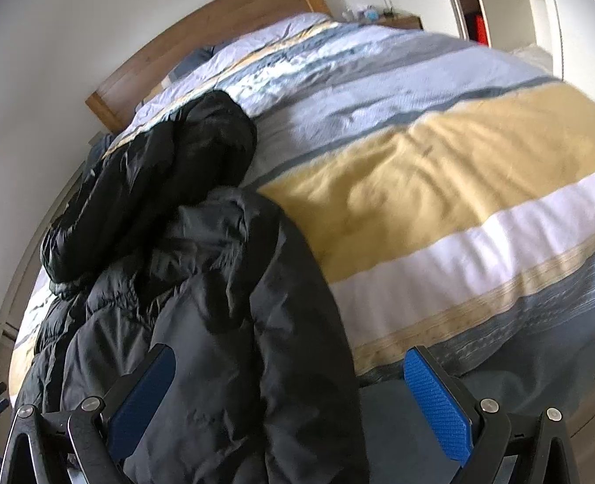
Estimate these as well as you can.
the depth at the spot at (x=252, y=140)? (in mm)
About 363 mm
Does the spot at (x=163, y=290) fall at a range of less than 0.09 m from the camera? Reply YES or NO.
NO
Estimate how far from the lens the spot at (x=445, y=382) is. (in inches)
About 2.9 in
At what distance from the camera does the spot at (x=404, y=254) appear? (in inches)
About 7.4 in
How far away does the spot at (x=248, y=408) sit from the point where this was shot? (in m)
About 0.097 m
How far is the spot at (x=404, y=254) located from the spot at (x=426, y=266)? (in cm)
About 1.9 cm
